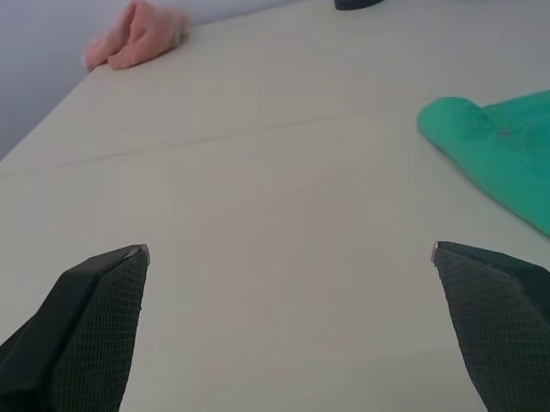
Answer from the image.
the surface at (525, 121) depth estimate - 24.6 cm
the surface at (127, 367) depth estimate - 8.5 cm
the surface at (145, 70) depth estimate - 54.6 cm
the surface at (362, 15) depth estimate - 51.9 cm
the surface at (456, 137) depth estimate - 23.6 cm
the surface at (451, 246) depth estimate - 10.0 cm
